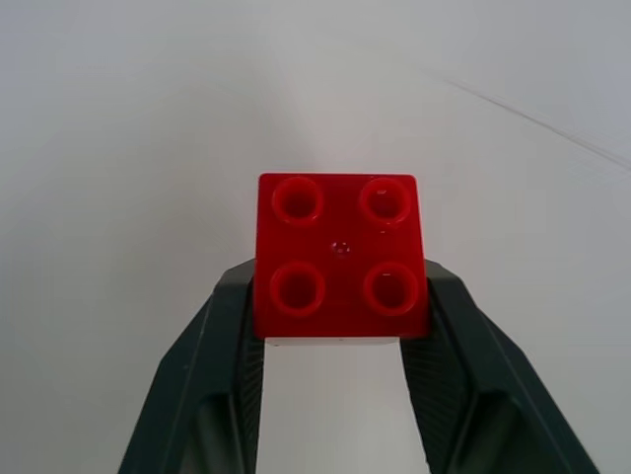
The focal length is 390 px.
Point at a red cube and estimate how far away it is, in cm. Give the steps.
Position in the image: (340, 269)
Opposite edges: (256, 255), (422, 255)
Span in pixels = 422 - 256 = 166 px
True span ≈ 3.1 cm
Distance from the camera = focal length × true span / span in pixels = 390 × 3.1 / 166 = 7.3 cm
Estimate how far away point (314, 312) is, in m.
0.070
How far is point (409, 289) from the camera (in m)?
0.071
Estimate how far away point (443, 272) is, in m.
0.080
